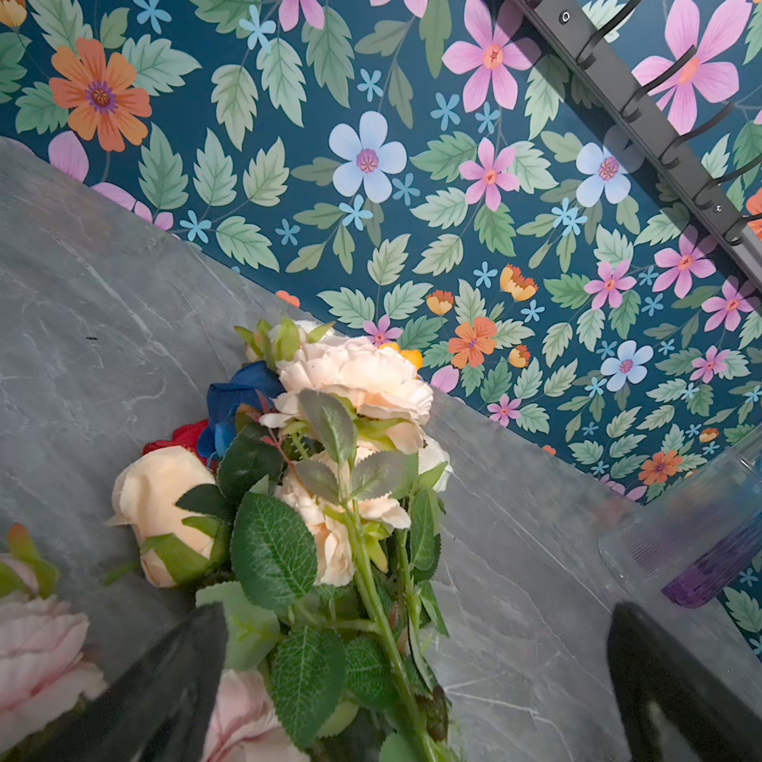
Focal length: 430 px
The distance from the gripper fingertips to the white rose at x=351, y=369 is what, in meters? Number only. Answer: 0.111
